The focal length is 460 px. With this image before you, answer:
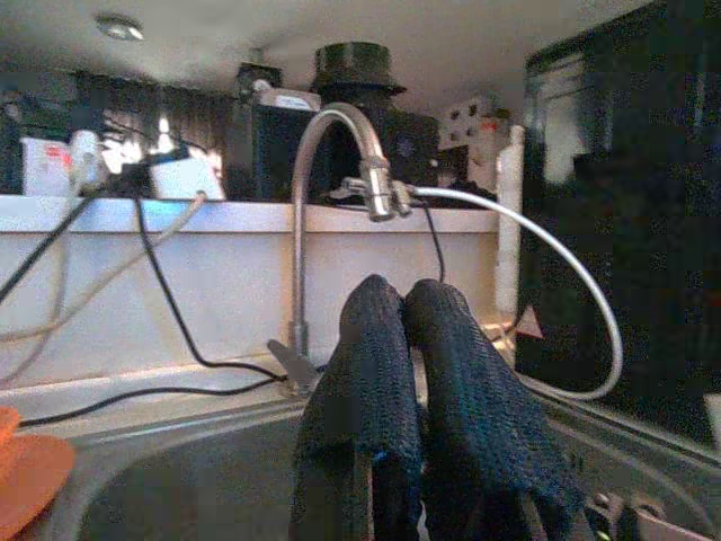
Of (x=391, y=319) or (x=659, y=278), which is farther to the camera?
(x=659, y=278)

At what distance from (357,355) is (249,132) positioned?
623mm

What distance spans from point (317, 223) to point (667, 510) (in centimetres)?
46.0

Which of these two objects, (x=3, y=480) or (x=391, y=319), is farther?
(x=3, y=480)

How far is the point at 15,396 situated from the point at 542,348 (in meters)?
0.602

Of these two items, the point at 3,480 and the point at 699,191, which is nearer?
the point at 3,480

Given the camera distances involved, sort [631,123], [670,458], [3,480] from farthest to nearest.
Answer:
[631,123] → [670,458] → [3,480]

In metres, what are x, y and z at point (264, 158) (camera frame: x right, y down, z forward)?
(-0.140, -0.159, 0.636)

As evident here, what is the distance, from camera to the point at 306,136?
19.19 inches

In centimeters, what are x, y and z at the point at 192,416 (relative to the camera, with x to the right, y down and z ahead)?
(-18.5, 15.6, 48.8)

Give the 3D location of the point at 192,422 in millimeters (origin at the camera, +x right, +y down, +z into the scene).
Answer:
(-182, 159, 479)

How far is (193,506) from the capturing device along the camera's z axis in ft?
1.486

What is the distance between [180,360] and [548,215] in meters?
0.487

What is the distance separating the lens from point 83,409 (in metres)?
0.480

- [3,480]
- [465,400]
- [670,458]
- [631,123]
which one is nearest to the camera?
[465,400]

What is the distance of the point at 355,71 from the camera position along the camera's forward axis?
727 mm

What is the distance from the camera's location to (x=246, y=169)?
2.160 ft

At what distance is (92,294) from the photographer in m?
0.473

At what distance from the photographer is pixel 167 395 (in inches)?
20.57

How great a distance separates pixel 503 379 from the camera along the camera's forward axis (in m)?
0.067

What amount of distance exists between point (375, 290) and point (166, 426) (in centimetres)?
45.6

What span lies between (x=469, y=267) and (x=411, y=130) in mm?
240

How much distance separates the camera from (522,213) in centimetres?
61.4
